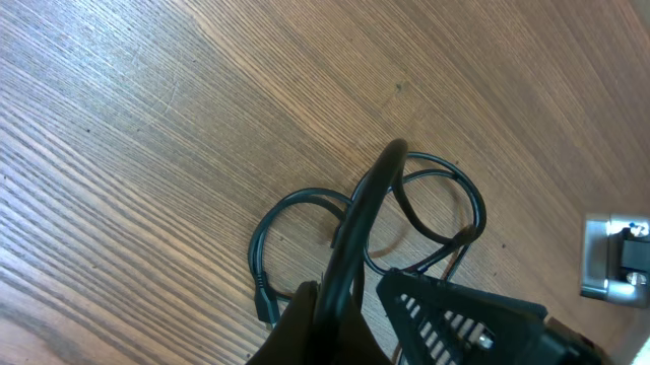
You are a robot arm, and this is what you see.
Prompt: So which is further, the point at (604, 195) or the point at (463, 34)?
Response: point at (604, 195)

Prompt: Need depth of the point at (630, 291) from the camera. Answer in cm. A rough figure will do.
Response: 14

Prompt: What is the Euclidean distance between the point at (463, 34) and the point at (119, 310)? Answer in cm. A rough figure will do.
Response: 39

Prompt: How far is the point at (620, 276) from where the picture was taken? Answer in cm. A rough figure will do.
Response: 14

Prompt: How far does the camera sit from the point at (287, 280)? Answer in cm. A rough figure will do.
Response: 29

Prompt: Give the depth of the point at (233, 126) relative to the camera. Answer in cm. A rough figure will do.
Response: 26

Prompt: Is the point at (119, 310) nearer than 50 cm to the camera or not?
Response: Yes

Prompt: Not the pixel distance, the real one: how far is the point at (620, 276) from the point at (604, 195)? Answer in cm. A rough figure will do.
Response: 37

